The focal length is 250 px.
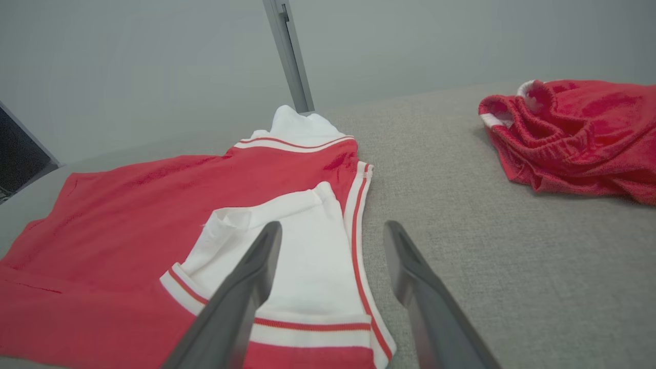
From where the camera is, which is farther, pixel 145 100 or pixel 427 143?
pixel 145 100

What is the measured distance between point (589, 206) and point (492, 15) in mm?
597

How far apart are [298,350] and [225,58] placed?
76.7 cm

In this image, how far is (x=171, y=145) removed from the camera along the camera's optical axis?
17.11 inches

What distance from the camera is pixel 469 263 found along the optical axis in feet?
0.529

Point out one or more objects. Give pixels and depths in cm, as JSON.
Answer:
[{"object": "garment", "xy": [154, 205], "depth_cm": 27.0}]

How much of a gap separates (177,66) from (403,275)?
86.7 cm

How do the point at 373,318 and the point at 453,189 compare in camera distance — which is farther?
the point at 453,189

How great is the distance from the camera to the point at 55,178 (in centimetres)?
46.5

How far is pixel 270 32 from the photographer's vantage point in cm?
63.1

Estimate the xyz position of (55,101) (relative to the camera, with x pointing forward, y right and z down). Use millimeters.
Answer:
(794, -896, -340)

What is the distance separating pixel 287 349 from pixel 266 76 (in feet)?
2.394

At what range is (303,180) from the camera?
24.1cm

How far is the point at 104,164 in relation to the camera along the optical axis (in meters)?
0.445

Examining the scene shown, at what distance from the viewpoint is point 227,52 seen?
2.195 feet

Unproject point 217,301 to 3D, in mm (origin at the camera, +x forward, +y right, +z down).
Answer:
(68, -30, 26)

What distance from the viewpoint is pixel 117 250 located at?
0.230 metres

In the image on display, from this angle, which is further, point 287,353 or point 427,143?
point 427,143
